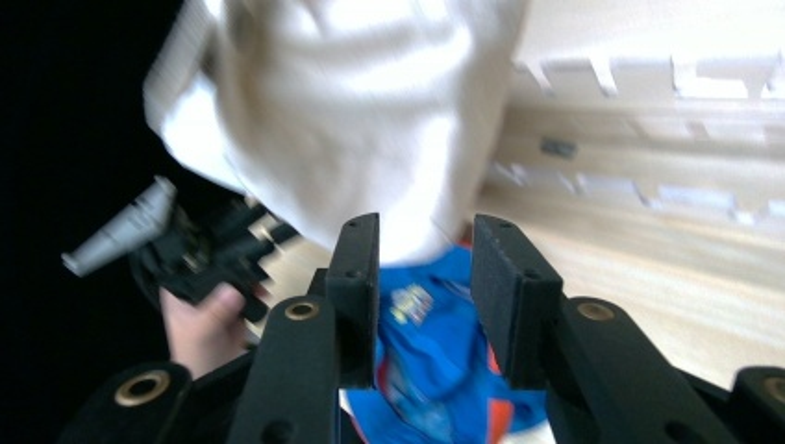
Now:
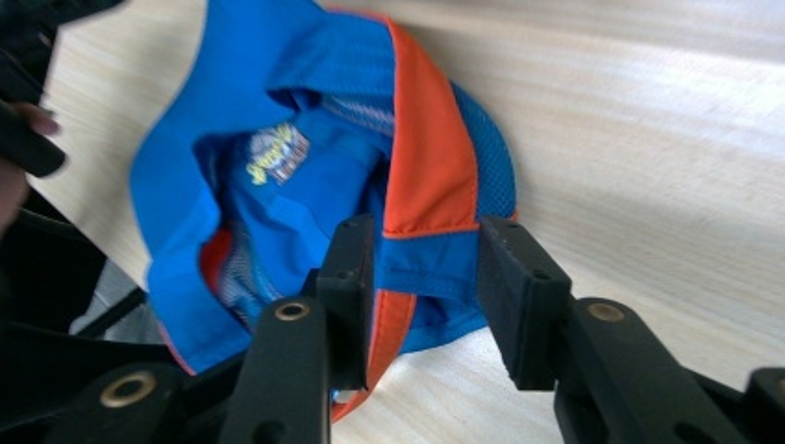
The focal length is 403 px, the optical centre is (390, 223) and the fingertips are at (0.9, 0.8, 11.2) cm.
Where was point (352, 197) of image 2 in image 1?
[467, 341]
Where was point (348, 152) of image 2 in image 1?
[465, 315]
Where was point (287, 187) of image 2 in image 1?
[424, 329]
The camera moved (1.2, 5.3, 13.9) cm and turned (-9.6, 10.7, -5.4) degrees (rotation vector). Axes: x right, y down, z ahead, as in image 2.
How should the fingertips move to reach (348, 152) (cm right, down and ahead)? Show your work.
Match in image 1: (465, 315)
Lens distortion: small
Without the rotation = (465, 315) rotated by (9.6, -10.7, 5.4) degrees = (382, 248)
Shift in y = 248 - 152 = 96 px
Pixels from centre = 248 - 223 = 25 px
Depth = (focal length * move down - pixels from centre * move ahead) / shift = (403 * 5.3 - 25 * 13.9) / 96 = (2135.9 - 347.5) / 96 = 1788.4 / 96 = 18.6 cm
Right of the camera = (x - centre x) * depth / focal length = (348 - 390) * 18.6 / 403 = -1.9 cm
Down from the camera = (y - centre y) * depth / focal length = (152 - 223) * 18.6 / 403 = -3.3 cm
From the fingertips = (right, down, depth) - fingertips = (-1.9, -3.3, 18.6) - (0.9, 0.8, 11.2) = (-2.8, -4.1, 7.4) cm
Between the fingers? no
